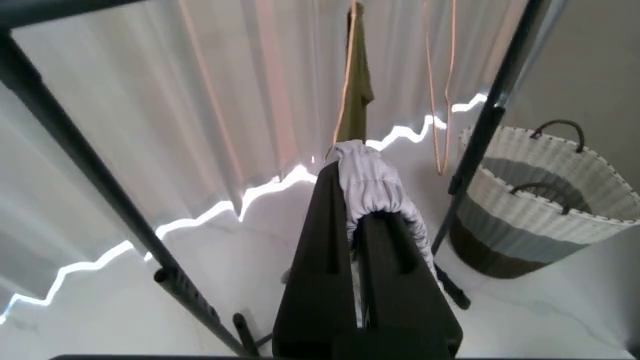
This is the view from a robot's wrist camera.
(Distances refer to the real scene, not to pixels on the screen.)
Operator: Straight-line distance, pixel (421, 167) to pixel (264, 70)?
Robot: ~0.9 m.
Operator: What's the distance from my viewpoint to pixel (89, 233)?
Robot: ~1.3 m.
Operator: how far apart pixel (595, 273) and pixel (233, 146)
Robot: ~1.5 m.
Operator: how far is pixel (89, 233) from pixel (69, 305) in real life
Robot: ~0.3 m.
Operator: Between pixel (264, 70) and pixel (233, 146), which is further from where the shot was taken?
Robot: Pixel (233, 146).
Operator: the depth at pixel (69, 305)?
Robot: ~1.2 m.
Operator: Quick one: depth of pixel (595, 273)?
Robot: ~1.2 m.
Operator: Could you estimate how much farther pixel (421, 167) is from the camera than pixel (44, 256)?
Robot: ~0.4 m.
